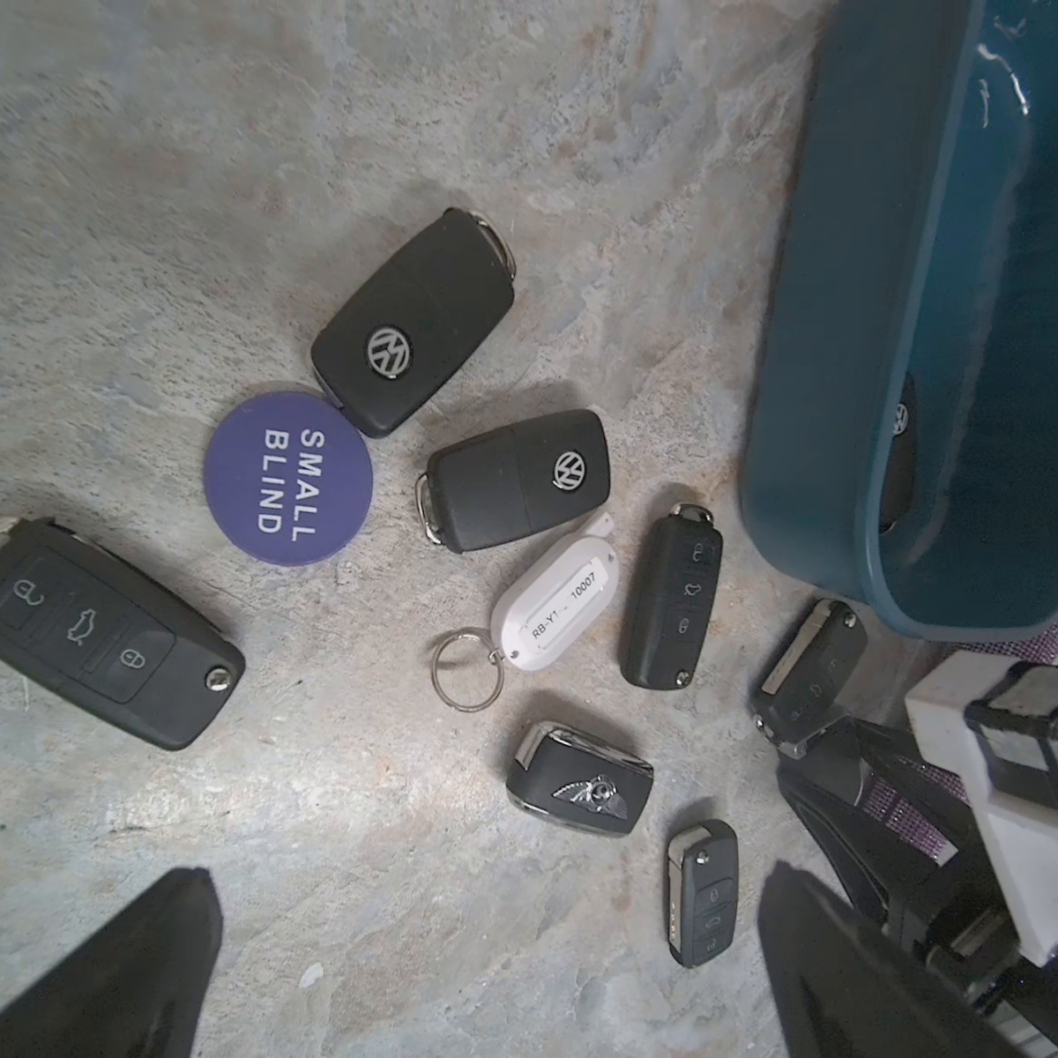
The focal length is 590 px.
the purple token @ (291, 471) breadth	5 cm.
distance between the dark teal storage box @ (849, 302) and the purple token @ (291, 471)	19 cm.
